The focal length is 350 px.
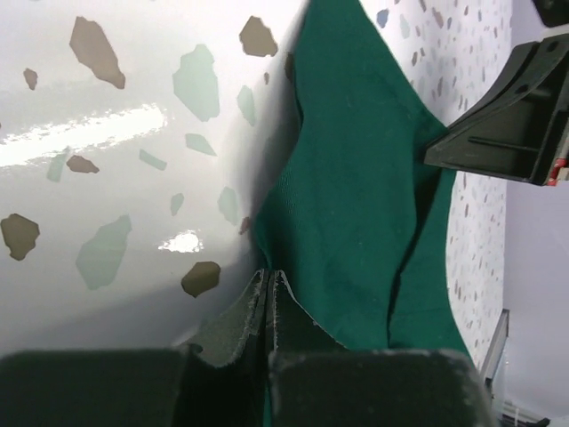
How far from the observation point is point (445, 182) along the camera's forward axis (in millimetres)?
296

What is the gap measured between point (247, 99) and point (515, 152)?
0.214 metres

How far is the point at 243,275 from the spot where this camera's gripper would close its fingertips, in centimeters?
1.8

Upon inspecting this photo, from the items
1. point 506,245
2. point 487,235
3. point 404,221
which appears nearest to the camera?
point 404,221

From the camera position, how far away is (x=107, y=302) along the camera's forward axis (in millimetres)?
113

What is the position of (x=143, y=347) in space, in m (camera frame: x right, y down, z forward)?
(-0.053, 0.047, 0.124)

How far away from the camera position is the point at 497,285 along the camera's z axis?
2.259 ft

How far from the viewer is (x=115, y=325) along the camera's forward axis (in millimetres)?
116

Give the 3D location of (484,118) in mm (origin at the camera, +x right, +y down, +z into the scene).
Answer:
(140, -70, 247)

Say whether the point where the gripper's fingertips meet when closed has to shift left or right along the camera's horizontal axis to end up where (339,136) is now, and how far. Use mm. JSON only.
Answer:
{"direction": "right", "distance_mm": 36}

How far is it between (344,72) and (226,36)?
8.1 cm

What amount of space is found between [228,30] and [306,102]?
51 mm

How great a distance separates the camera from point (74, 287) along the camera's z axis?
0.105 meters

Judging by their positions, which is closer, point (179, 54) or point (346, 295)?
point (179, 54)

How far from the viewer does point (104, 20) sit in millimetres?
105

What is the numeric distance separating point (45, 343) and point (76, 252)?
0.090 ft

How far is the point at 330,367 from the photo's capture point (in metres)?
0.033

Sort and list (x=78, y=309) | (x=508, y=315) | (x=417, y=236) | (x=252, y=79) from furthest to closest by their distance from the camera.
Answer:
(x=508, y=315) > (x=417, y=236) > (x=252, y=79) > (x=78, y=309)

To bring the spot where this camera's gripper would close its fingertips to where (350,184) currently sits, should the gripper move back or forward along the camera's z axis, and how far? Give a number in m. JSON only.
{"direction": "forward", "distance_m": 0.063}

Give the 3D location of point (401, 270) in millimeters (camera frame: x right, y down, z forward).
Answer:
(90, 44, 281)

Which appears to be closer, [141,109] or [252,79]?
[141,109]

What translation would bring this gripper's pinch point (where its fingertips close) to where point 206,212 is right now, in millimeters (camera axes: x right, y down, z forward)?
(-26, -26, -8)

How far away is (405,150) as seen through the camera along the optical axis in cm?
24.9

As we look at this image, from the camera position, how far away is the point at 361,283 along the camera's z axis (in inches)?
9.17

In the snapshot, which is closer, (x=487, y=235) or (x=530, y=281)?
(x=487, y=235)

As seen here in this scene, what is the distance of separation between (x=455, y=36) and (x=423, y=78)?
0.102 meters
